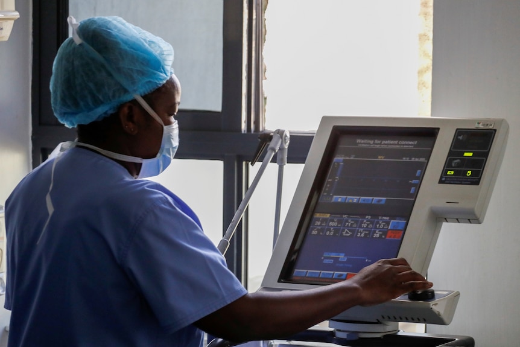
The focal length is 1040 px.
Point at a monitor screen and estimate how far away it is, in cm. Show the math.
Position in the image: (358, 201)
Edges: (304, 283), (408, 128)
Size in pixels = sqrt((408 - 304)**2 + (283 - 128)**2) = 187 px
True size ~ 36.9 cm
Depth = focal length * true size / size in pixels = 1040 * 36.9 / 187 = 205.2 cm
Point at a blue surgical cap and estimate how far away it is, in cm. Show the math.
Position in the image: (105, 69)
Edges: (51, 101), (162, 39)
Size in pixels = sqrt((162 - 51)**2 + (101 - 39)**2) = 127 px
True size ~ 22.1 cm
Depth = focal length * true size / size in pixels = 1040 * 22.1 / 127 = 181.0 cm
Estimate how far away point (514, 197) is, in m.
2.264
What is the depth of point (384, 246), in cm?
199.0
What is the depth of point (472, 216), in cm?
195.1
